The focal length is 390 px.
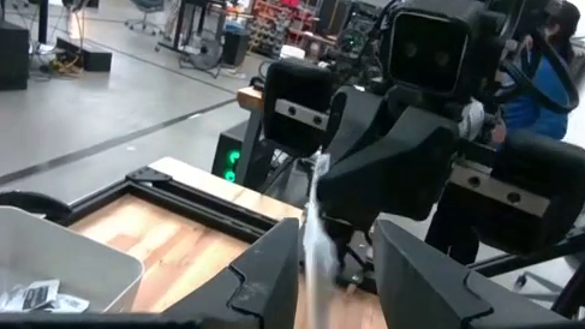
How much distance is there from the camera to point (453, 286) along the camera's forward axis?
67 mm

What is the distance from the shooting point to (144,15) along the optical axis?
5.714 meters

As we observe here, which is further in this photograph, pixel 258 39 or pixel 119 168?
pixel 258 39

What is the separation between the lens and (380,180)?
0.186m

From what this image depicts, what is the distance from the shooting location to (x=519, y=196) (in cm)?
19.3

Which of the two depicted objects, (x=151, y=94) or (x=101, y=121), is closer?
(x=101, y=121)

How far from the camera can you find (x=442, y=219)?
22.9 cm

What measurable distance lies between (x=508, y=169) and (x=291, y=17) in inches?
197.72

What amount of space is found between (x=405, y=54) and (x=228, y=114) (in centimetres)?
407.4

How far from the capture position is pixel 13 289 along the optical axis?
434 millimetres

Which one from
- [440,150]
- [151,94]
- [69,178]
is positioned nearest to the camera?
[440,150]

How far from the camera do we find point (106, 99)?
11.801ft

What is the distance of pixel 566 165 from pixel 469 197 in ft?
0.165

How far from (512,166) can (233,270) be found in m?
0.174

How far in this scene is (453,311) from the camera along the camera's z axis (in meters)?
0.062

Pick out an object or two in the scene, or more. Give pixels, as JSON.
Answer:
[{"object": "strip", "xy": [315, 245]}]

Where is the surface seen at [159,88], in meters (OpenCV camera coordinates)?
(-1.460, -0.835, 4.336)

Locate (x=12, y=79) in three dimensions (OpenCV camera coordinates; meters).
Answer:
(-2.186, -0.660, 3.103)
